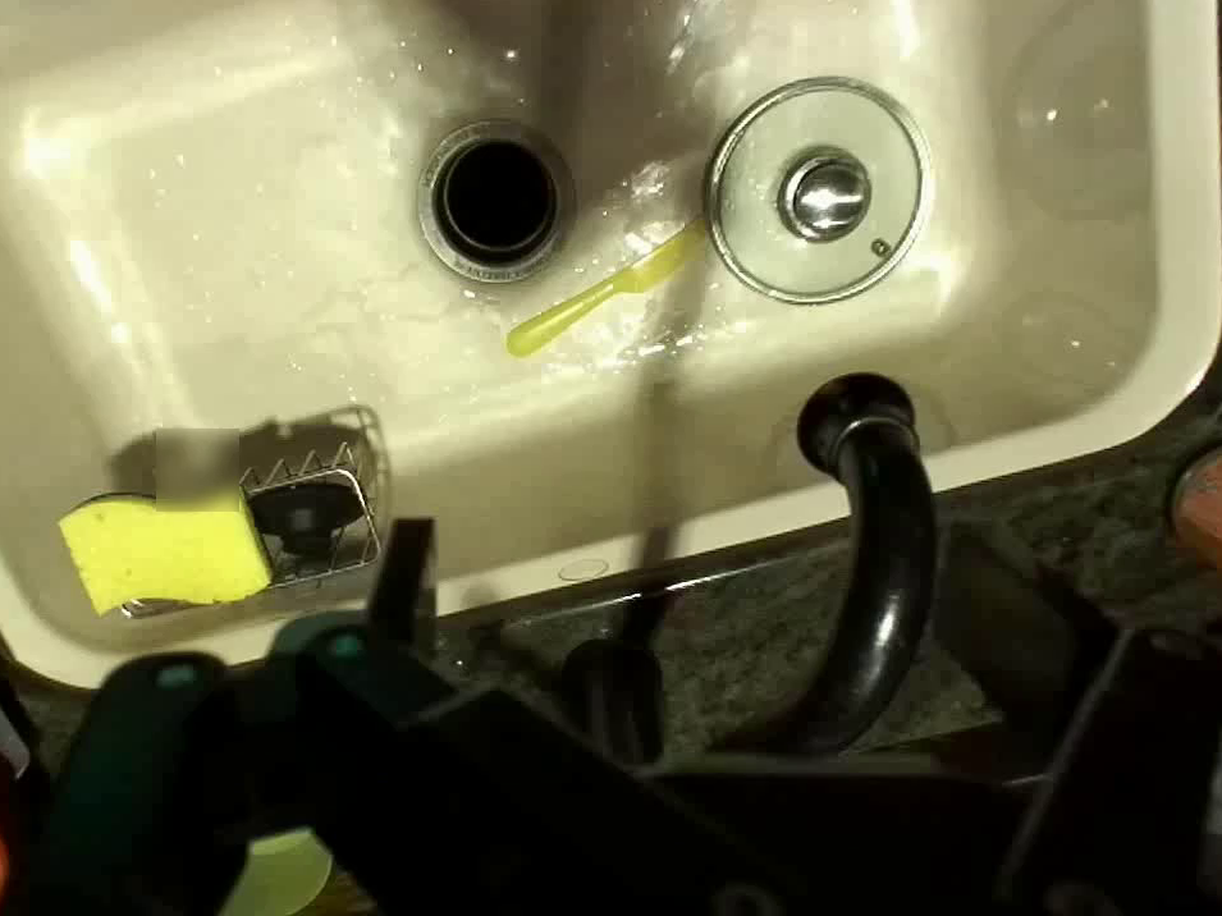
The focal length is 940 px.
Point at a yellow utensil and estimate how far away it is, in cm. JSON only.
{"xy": [608, 291], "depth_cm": 68.8}
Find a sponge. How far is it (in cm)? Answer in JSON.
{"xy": [165, 553], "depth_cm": 59.0}
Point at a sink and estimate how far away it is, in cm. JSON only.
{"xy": [232, 264], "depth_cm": 68.9}
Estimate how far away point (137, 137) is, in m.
0.655
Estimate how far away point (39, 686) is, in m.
0.582
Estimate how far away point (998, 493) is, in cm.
51.5
